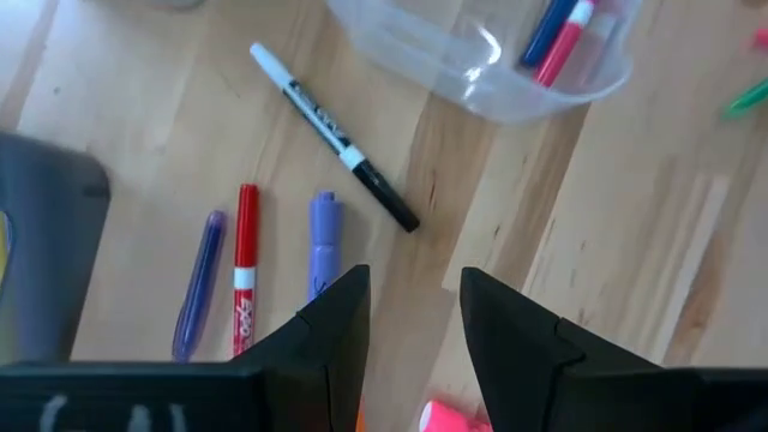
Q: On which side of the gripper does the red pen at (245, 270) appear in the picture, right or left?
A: Left
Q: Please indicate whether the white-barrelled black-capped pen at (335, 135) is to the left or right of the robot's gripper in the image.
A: Left
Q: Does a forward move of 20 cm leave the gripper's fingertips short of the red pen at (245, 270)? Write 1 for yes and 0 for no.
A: 0
